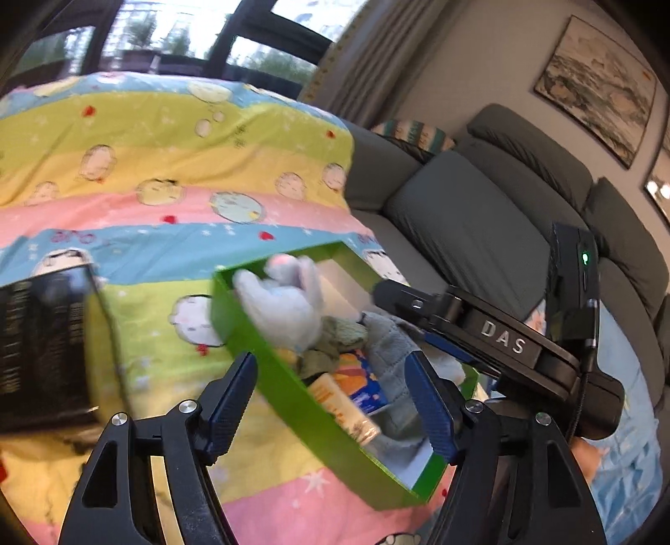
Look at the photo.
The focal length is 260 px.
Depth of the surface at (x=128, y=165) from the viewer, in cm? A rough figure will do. 31 centimeters
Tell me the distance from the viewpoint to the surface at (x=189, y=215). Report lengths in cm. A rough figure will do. 35 centimeters
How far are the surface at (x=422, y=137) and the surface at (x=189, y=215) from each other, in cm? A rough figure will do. 88 centimeters
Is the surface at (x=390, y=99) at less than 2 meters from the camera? Yep
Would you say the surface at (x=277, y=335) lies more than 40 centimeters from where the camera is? Nope
